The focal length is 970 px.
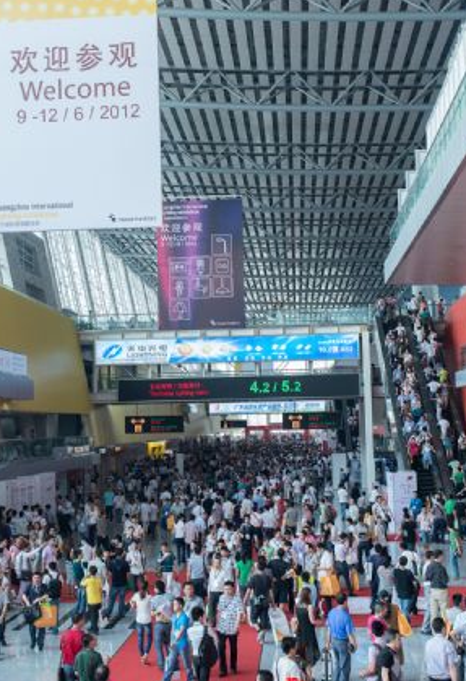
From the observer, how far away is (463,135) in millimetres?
13384

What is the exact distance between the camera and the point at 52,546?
54.2ft

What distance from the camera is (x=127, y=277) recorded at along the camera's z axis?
6305 cm

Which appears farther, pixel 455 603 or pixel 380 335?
pixel 380 335

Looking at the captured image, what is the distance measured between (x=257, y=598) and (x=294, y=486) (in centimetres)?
1583

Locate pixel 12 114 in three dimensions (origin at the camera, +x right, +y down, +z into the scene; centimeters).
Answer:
(-216, -221, 951)

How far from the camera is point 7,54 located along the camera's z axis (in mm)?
9496

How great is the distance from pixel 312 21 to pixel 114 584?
1825 cm

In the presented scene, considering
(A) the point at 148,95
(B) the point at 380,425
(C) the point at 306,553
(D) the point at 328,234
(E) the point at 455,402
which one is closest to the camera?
(A) the point at 148,95

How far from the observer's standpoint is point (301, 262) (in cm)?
6317

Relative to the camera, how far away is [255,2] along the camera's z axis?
2572 cm

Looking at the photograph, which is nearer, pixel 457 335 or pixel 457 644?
pixel 457 644

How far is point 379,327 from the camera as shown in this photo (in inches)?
1386

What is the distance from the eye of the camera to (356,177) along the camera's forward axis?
4362 centimetres

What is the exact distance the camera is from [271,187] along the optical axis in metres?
45.4

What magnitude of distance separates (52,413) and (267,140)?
1385cm

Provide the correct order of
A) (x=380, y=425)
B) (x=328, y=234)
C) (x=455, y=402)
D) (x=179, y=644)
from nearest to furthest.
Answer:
(x=179, y=644) < (x=455, y=402) < (x=380, y=425) < (x=328, y=234)

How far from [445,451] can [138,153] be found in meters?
20.9

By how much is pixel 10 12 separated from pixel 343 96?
23.7 m

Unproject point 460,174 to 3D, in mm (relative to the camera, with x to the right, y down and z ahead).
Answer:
(3232, -2355, 13884)

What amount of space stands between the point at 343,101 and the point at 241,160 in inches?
318

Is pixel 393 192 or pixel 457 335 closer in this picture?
pixel 457 335

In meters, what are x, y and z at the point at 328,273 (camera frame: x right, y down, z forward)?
(6.70, -4.66, 68.23)
